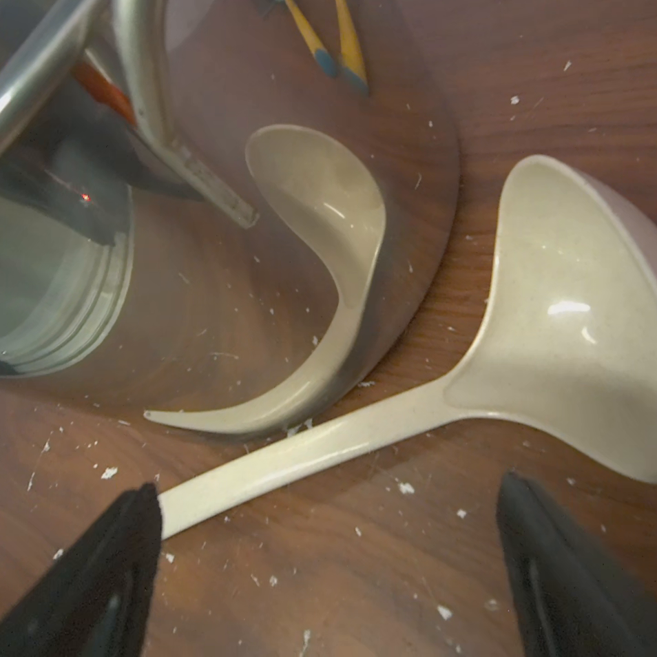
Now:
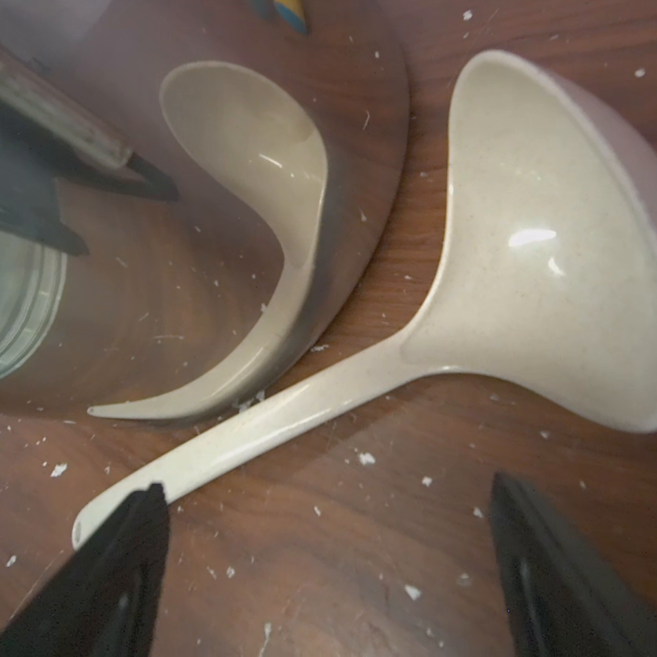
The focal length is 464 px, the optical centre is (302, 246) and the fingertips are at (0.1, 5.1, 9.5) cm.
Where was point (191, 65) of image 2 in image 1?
[278, 126]
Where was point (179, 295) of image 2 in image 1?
[236, 317]
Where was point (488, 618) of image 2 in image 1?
[512, 641]
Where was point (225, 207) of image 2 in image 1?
[286, 243]
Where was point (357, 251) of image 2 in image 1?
[406, 300]
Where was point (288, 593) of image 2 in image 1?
[327, 605]
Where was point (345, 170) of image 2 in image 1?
[399, 226]
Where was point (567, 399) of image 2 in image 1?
[592, 449]
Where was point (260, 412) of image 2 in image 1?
[309, 437]
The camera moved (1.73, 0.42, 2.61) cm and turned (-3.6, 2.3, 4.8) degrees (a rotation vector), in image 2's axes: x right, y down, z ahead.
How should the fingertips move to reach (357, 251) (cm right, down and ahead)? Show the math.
Same point in image 1: (406, 300)
Lens distortion: small
Corrected for the turn = (406, 300) rotated by (3.6, -2.3, -4.8) degrees = (389, 262)
Disparity in x = 389 - 357 = 32 px
Pixels from centre = 389 - 302 = 87 px
Depth = (focal length * move right - pixels from centre * move ahead) / disparity = (464 * 1.73 - 87 * 2.61) / 32 = (802.72 - 227.07) / 32 = 575.65 / 32 = 18.0 cm
Right of the camera = (x - centre x) * depth / focal length = (357 - 302) * 18.0 / 464 = 2.1 cm
Down from the camera = (y - centre y) * depth / focal length = (251 - 246) * 18.0 / 464 = 0.2 cm
Offset = (right, down, depth) - fingertips = (2.1, 0.2, 18.0) - (0.1, 5.1, 9.5) = (2.0, -4.9, 8.5) cm
Between the fingers? no
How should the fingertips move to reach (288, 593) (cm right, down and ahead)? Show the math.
Same point in image 1: (327, 605)
Lens distortion: small
Corrected for the turn = (327, 605) rotated by (3.6, -2.3, -4.8) degrees = (335, 557)
Disparity in x = 335 - 288 = 47 px
Pixels from centre = 335 - 302 = 33 px
Depth = (focal length * move right - pixels from centre * move ahead) / disparity = (464 * 1.73 - 33 * 2.61) / 47 = (802.72 - 86.13) / 47 = 716.59 / 47 = 15.2 cm
Right of the camera: about -0.5 cm
Down from the camera: about 10.6 cm
Offset = (right, down, depth) - fingertips = (-0.5, 10.6, 15.2) - (0.1, 5.1, 9.5) = (-0.6, 5.5, 5.7) cm
Between the fingers? no
